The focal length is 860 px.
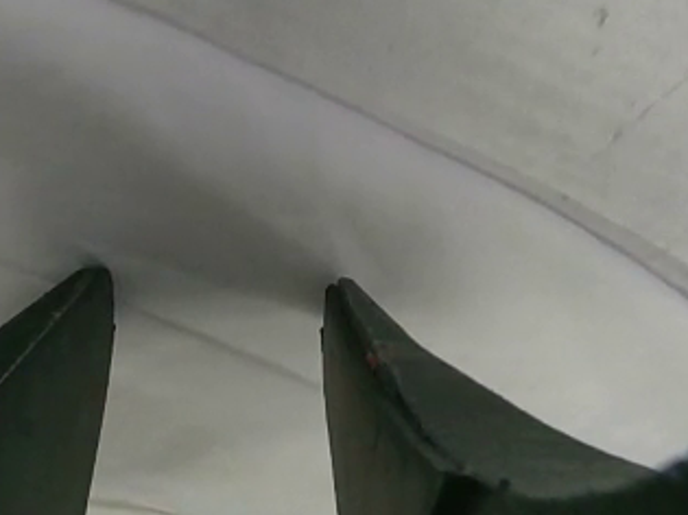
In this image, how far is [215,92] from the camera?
130mm

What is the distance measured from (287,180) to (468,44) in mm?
37

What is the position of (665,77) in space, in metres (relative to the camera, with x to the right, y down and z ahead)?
(0.055, -0.031, 0.154)

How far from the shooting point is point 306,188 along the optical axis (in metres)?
0.147

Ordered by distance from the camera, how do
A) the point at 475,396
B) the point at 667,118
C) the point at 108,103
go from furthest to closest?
the point at 667,118, the point at 108,103, the point at 475,396

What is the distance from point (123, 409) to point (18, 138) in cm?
6.7

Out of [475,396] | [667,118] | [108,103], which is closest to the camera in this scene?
[475,396]

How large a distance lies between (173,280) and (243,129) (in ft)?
0.114

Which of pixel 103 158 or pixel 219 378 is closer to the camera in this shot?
pixel 103 158

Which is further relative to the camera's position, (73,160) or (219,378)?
(219,378)

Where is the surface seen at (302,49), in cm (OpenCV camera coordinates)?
(-0.6, -3.2, 13.0)

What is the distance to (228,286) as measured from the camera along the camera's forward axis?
15.9cm

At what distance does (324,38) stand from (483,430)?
6.9 cm

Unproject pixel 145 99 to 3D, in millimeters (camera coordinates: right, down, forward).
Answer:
(-30, -24, 127)

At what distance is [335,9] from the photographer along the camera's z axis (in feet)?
0.419

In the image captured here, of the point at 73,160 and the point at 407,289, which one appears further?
the point at 407,289

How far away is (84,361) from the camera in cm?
12.6

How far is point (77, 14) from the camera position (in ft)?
0.382

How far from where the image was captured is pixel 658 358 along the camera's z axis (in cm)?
20.1

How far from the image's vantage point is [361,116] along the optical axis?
14.1cm

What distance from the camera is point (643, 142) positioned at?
0.162 metres

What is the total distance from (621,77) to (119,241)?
3.57 inches

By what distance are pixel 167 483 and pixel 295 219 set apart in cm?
7.4
